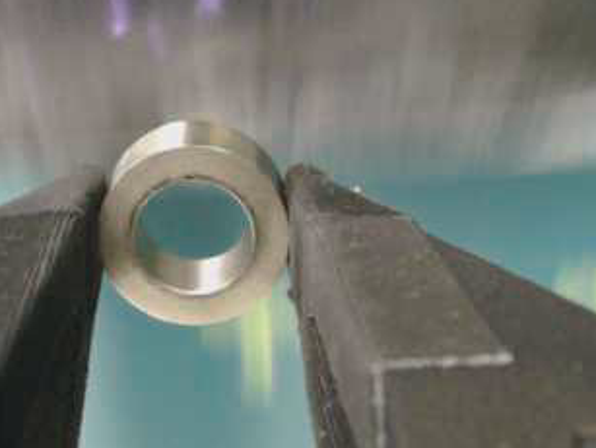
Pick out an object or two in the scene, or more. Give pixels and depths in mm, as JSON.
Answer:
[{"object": "small steel washer", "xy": [193, 299], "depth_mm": 162}]

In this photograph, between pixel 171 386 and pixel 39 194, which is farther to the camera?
pixel 171 386

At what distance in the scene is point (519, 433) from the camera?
83mm

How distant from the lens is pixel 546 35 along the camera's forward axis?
219 millimetres

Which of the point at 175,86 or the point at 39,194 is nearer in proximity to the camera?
the point at 39,194

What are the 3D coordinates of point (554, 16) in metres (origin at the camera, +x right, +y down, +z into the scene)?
(0.044, -0.036, 0.218)

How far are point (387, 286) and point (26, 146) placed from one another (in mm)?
129

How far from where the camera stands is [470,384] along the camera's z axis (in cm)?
8.9

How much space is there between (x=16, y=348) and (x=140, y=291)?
5.6 cm

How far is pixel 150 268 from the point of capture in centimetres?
16.2

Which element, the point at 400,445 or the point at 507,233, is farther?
the point at 507,233

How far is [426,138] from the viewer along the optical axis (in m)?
0.224

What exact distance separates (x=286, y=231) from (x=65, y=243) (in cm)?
4.3

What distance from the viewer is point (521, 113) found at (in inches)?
8.78

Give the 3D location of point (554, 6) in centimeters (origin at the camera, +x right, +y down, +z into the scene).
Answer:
(4.4, -3.7, 21.8)

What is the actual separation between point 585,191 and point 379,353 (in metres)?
0.163

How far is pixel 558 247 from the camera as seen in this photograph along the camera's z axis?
255 mm

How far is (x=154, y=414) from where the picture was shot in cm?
26.3
